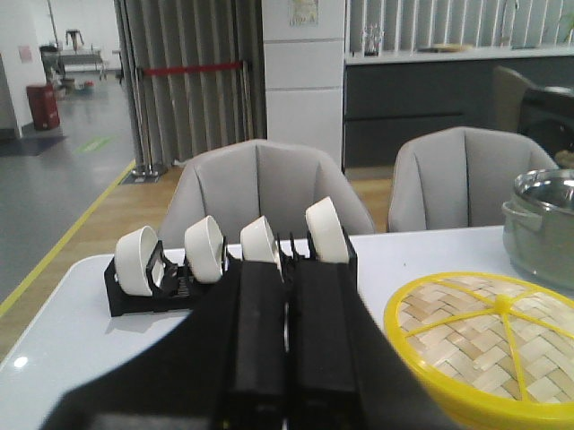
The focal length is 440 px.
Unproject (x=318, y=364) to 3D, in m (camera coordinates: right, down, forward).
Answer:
(0.005, 0.030, 0.077)

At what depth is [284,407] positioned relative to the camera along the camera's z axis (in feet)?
0.260

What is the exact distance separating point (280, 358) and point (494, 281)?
484 mm

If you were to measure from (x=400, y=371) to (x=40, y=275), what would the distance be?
8.924 feet

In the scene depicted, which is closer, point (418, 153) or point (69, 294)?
point (69, 294)

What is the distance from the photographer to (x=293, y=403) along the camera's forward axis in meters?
0.074

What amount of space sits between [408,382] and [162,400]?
1.57 inches

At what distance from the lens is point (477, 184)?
1.118 meters

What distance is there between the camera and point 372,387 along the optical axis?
7.2 centimetres

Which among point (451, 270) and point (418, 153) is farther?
point (418, 153)

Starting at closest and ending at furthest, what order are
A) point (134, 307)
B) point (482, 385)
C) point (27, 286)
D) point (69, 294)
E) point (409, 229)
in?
point (482, 385) → point (134, 307) → point (69, 294) → point (409, 229) → point (27, 286)

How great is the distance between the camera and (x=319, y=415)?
0.072 meters

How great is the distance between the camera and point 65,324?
0.693m

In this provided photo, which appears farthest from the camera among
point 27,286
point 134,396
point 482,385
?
point 27,286

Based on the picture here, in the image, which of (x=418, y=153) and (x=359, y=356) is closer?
(x=359, y=356)

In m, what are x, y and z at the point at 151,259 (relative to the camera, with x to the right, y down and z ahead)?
(-0.229, 0.107, 0.738)

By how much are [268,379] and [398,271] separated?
770 millimetres

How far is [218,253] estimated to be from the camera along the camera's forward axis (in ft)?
2.421

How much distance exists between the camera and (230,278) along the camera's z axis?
0.339 ft

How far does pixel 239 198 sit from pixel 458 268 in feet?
1.663

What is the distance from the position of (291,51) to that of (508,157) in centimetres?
226.2

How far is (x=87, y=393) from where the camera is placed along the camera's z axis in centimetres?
6.3

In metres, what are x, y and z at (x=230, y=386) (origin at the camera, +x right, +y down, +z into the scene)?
(-0.009, 0.031, 0.072)
